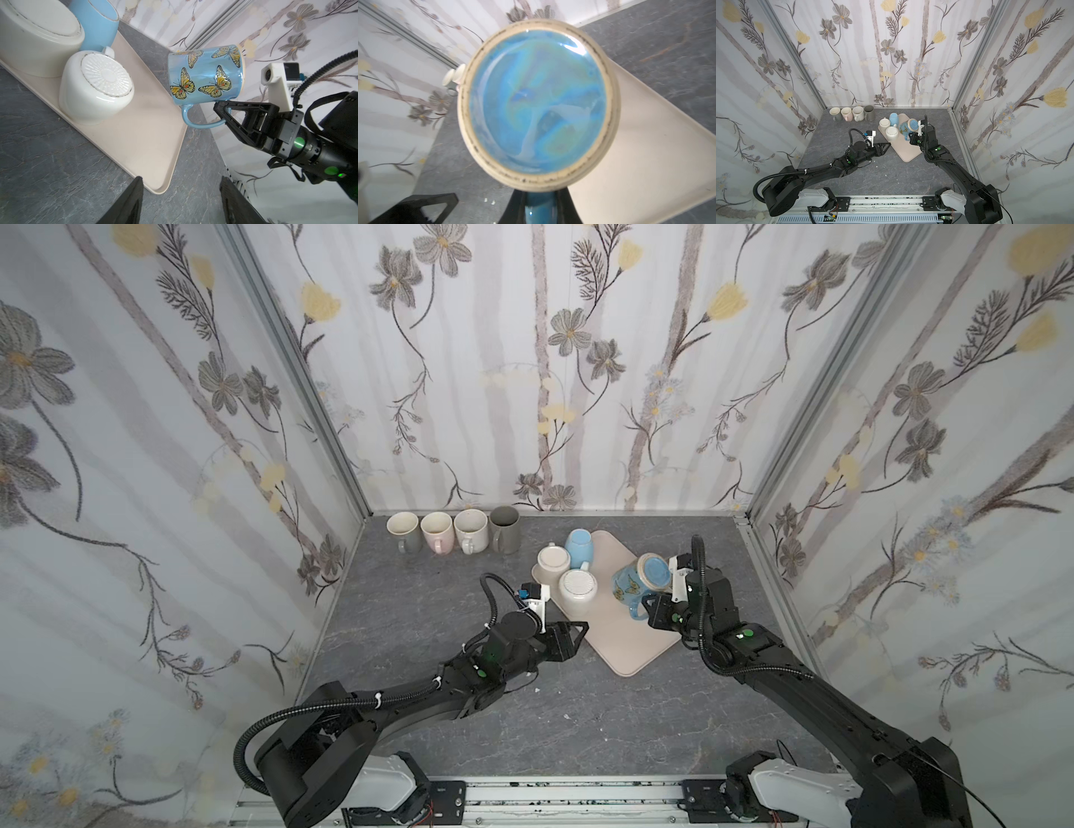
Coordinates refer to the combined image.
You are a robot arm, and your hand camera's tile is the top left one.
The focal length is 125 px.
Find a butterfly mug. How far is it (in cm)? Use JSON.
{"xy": [205, 77], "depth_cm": 18.3}
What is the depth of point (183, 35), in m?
0.653
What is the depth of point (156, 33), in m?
0.579
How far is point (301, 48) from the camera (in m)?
0.495
